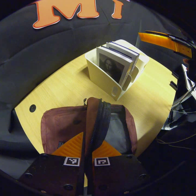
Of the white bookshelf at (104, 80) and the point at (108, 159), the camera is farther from the white bookshelf at (104, 80).
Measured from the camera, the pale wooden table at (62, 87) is nineteen inches away.
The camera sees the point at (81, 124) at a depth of thirteen inches.
